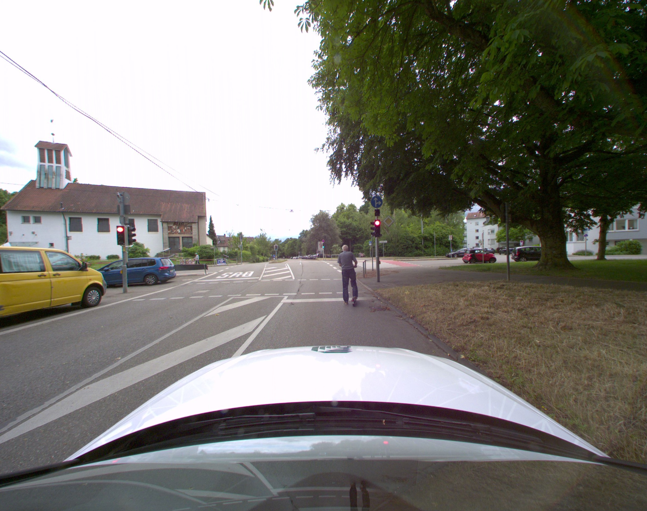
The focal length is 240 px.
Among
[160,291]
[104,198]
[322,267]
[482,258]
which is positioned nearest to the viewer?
[160,291]

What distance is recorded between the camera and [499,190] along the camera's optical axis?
13.5 m

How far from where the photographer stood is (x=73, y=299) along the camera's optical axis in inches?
288

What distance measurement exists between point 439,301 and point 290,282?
27.7ft

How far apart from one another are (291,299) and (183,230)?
42.4 meters

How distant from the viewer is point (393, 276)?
14.0m

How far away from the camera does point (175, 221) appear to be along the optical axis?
41.4 meters

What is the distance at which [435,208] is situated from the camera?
18.6 meters

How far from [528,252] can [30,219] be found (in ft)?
210

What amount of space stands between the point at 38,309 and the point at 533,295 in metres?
12.6

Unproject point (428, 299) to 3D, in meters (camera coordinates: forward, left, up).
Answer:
(6.27, -2.60, -1.16)

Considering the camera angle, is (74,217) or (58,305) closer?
(58,305)

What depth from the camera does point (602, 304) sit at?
14.7 ft

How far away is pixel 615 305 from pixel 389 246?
1561 inches

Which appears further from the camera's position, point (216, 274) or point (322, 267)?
point (322, 267)

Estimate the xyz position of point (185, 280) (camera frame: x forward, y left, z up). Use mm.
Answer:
(15960, 9418, -1701)

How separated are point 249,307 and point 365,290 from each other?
4875 mm

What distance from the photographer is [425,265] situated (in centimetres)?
2359

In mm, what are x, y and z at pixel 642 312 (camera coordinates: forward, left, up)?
(3942, -5121, -941)

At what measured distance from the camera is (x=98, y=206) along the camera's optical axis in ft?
129

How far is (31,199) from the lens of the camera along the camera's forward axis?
36.6 metres

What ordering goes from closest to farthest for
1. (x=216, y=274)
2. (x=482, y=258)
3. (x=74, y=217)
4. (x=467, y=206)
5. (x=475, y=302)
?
(x=475, y=302)
(x=467, y=206)
(x=216, y=274)
(x=482, y=258)
(x=74, y=217)

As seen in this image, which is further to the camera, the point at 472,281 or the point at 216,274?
the point at 216,274
